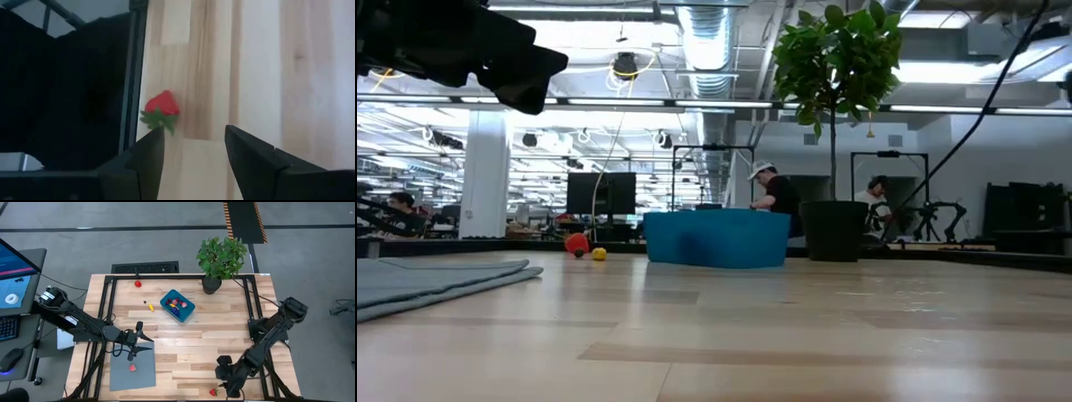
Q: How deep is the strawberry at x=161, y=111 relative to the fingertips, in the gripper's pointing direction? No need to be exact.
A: About 5 centimetres.
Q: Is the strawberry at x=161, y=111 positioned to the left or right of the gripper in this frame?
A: Left.
